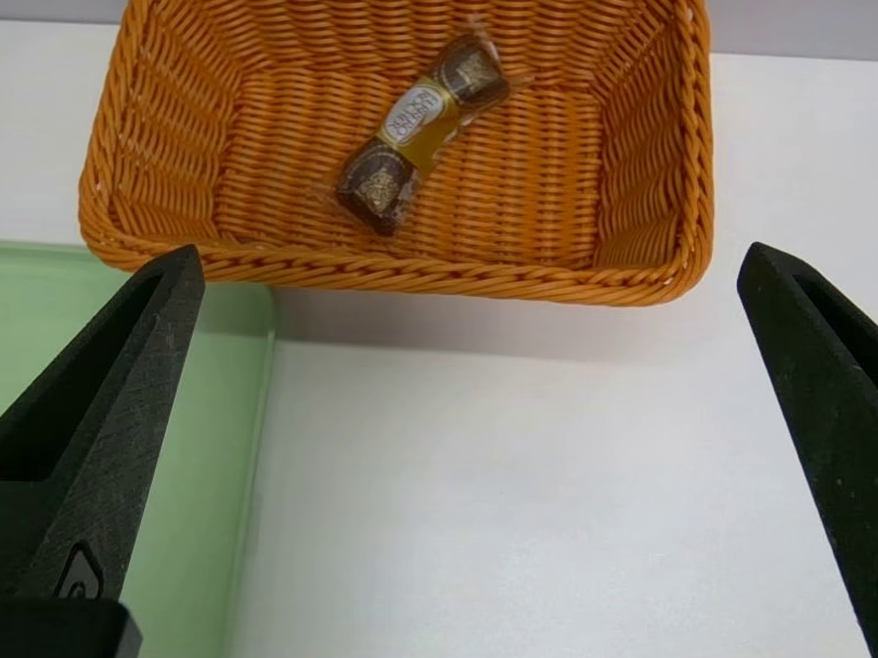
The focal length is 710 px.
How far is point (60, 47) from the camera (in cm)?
46.7
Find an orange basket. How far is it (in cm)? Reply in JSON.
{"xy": [288, 23], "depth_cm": 41.3}
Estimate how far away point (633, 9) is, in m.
0.38
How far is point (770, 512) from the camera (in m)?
0.36
